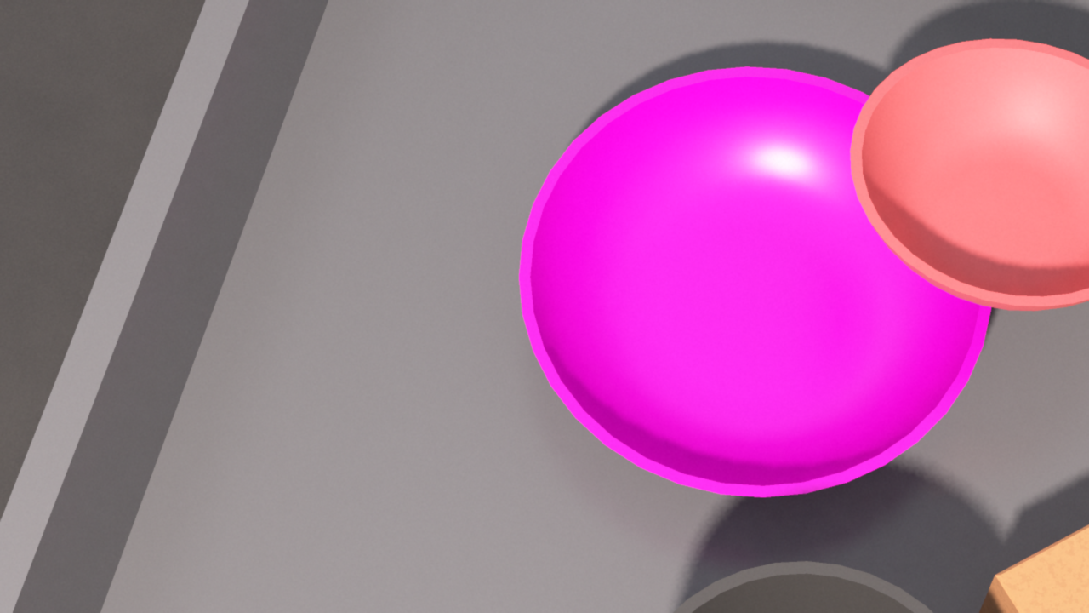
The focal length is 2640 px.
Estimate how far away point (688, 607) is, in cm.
61.1
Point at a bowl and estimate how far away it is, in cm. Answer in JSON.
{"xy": [736, 291], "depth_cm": 72.4}
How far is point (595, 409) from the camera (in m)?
0.69
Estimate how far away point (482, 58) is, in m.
0.76
